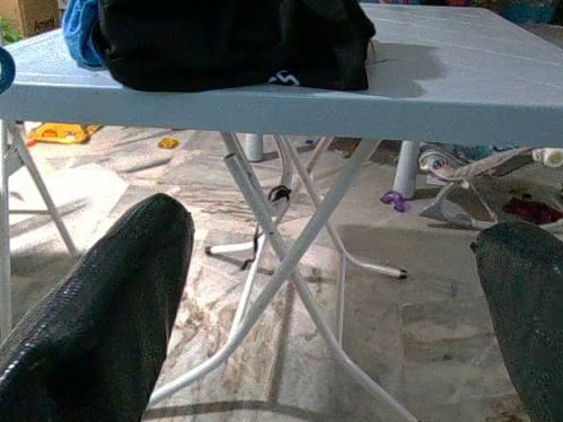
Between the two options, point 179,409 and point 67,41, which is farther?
point 179,409

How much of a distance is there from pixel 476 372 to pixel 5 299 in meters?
1.050

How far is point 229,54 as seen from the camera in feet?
1.395

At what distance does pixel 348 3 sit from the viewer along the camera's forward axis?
44.1 centimetres

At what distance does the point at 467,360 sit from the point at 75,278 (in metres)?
1.122

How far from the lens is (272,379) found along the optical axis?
0.999 metres

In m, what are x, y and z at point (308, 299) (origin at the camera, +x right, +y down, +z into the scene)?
(0.050, 0.163, 0.844)

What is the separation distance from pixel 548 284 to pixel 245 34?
39.6 cm

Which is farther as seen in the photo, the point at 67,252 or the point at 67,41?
the point at 67,252

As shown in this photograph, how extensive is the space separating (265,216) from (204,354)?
455mm

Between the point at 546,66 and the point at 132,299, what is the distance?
618mm

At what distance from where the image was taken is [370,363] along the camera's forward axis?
103.0 centimetres

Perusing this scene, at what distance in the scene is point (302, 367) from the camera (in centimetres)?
102.4

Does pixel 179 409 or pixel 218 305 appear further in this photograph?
pixel 218 305

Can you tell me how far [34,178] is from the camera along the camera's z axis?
1.149 metres

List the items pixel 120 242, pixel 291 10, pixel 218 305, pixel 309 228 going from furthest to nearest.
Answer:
1. pixel 218 305
2. pixel 309 228
3. pixel 291 10
4. pixel 120 242

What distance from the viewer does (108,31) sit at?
0.410 meters

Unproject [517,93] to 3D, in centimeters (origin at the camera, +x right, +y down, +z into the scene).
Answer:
(23.6, -11.8, 45.2)

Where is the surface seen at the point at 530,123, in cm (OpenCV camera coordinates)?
(23.6, -8.3, 42.8)

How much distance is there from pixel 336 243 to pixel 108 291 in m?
1.138

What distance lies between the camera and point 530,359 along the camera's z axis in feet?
0.258

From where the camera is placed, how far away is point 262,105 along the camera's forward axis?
0.447 m

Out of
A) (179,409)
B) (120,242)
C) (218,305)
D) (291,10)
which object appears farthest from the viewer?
(218,305)
